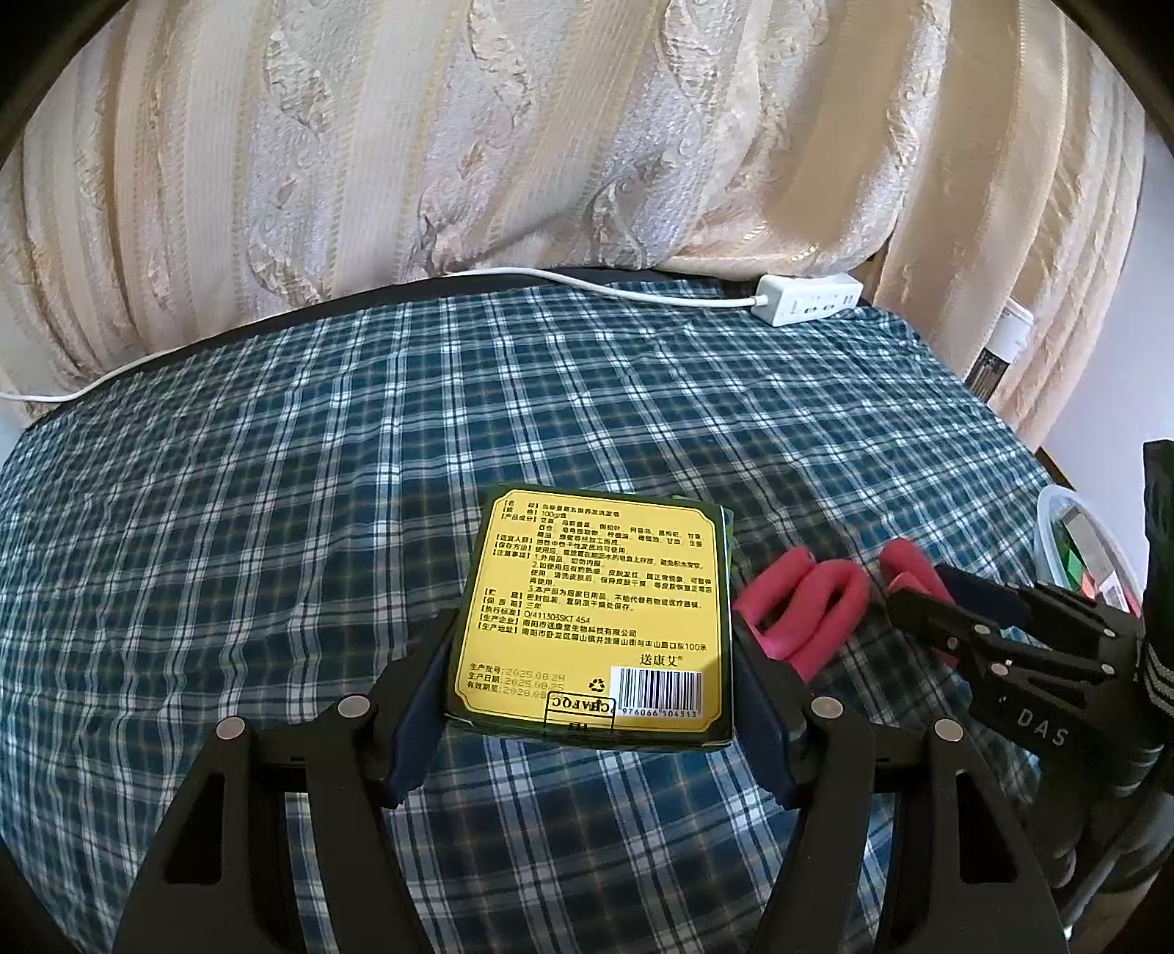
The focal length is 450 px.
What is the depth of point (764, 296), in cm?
37.0
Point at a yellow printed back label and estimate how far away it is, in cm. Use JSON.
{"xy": [593, 624], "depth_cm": 10.0}
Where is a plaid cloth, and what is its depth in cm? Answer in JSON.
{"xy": [250, 521], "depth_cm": 18.8}
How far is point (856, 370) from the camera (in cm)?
35.0
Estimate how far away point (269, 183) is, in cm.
23.6
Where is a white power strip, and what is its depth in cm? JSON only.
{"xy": [792, 299], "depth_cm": 37.0}
